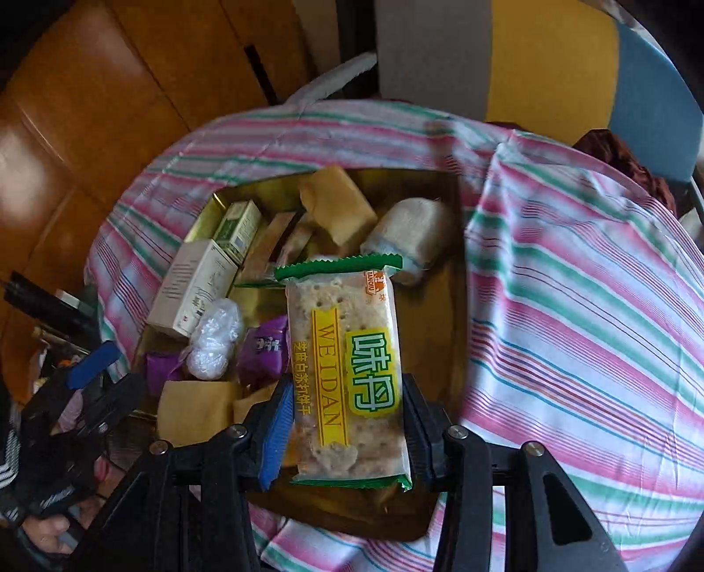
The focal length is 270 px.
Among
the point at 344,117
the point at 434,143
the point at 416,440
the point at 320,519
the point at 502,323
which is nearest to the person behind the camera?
the point at 416,440

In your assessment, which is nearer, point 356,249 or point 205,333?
point 205,333

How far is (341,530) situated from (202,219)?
0.324m

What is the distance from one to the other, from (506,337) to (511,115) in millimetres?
775

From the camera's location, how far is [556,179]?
235mm

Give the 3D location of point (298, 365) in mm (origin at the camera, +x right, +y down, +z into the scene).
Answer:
(-20, 25, 114)

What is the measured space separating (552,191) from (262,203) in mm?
356

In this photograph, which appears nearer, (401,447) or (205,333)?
(401,447)

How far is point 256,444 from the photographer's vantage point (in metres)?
0.073

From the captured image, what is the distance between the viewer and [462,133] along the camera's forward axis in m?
0.282

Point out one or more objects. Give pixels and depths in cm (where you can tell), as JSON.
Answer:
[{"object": "gold tray", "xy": [458, 264]}, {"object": "green-edged cracker pack", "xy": [348, 374], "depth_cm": 10.9}]

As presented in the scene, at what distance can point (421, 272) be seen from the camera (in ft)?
0.654

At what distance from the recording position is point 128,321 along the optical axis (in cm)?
30.3

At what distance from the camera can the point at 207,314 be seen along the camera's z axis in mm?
214

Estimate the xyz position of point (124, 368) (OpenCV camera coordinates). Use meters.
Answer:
(-0.302, 0.083, 0.270)

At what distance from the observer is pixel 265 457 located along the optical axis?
70 mm

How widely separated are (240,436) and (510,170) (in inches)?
14.23

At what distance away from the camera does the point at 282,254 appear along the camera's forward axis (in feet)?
0.769
